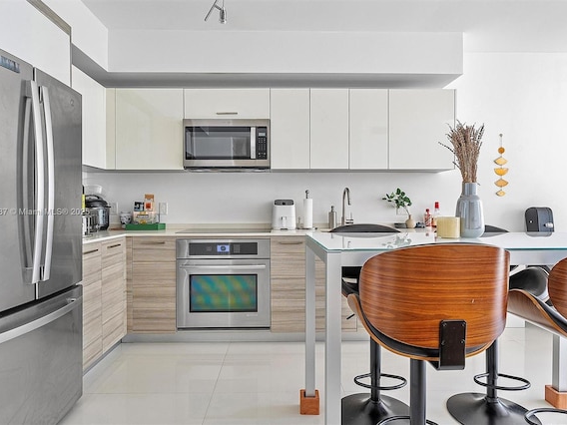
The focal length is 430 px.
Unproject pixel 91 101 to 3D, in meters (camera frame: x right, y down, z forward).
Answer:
(-1.49, -0.86, 3.32)

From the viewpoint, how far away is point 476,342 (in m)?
1.41

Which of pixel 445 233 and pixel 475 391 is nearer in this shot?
pixel 445 233

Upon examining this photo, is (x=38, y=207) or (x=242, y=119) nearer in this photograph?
(x=38, y=207)

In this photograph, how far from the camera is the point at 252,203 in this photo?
407 cm

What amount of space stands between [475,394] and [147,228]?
9.15 ft

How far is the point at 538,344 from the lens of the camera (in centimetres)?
336

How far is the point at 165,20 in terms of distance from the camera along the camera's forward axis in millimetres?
3396

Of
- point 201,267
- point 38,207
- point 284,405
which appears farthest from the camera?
point 201,267

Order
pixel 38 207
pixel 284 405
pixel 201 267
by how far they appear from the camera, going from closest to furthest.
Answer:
pixel 38 207
pixel 284 405
pixel 201 267

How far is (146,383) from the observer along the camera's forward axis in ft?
8.68

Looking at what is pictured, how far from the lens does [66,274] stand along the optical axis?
6.91 feet

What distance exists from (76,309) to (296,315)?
1.72 metres

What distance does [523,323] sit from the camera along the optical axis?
3862 millimetres

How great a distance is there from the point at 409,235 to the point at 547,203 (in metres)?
2.70

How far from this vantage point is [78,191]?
2260mm

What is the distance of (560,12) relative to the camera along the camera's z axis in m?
3.33

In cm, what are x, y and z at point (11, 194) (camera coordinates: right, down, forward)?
(-106, -7, 166)

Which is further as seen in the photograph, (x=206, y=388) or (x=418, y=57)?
(x=418, y=57)

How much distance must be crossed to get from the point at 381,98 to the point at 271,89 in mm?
961

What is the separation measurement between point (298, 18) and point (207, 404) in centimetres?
283

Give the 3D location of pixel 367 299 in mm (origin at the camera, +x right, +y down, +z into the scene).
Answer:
(284, 294, 1445)

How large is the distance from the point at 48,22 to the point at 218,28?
1434 millimetres
